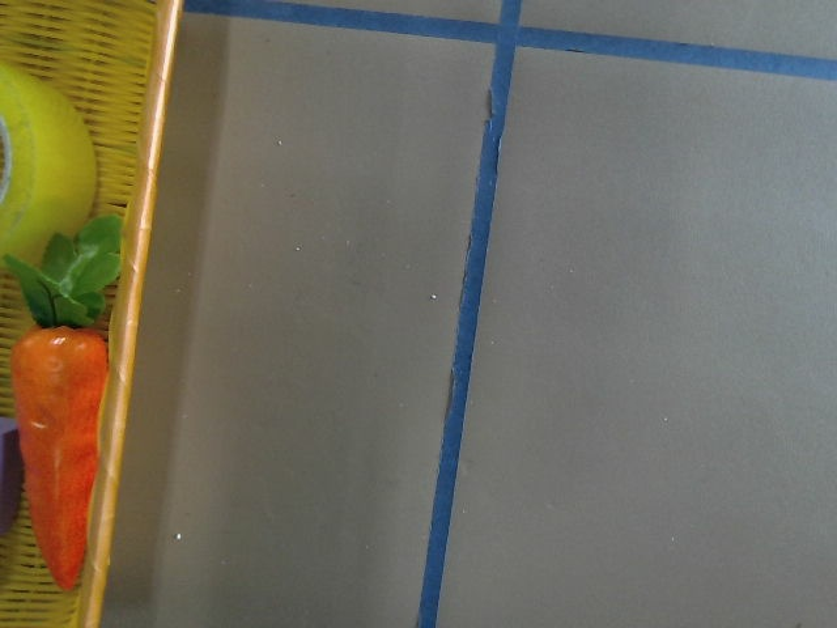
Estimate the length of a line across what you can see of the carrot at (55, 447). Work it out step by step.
Real size ≈ 17.5 cm
Endpoints: (51, 571), (63, 235)
Size in the image = √((63 - 51)² + (571 - 235)²) = 336 px
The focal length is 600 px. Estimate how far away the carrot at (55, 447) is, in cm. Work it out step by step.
Depth = focal length · real size / size in the image = 600 · 17.5 / 336 = 31.2 cm
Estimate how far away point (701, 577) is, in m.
0.319
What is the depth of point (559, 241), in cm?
31.7
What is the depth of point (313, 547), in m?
0.330
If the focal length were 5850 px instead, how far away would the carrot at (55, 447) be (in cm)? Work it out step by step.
Depth = focal length · real size / size in the image = 5850 · 17.5 / 336 = 304.7 cm
